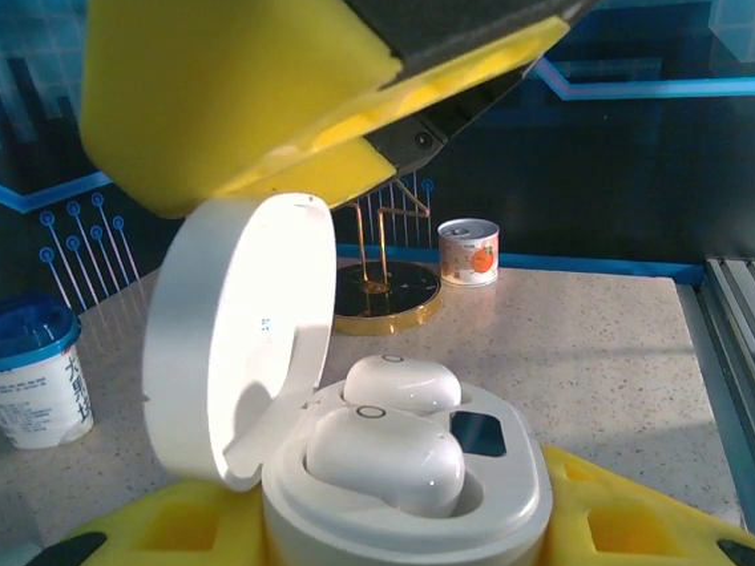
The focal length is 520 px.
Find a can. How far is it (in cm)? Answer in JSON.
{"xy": [467, 239], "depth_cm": 60.6}
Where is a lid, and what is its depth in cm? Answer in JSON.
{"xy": [230, 281], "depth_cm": 5.4}
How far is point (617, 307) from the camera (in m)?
0.56
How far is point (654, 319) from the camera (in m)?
0.54
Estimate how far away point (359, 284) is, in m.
0.62
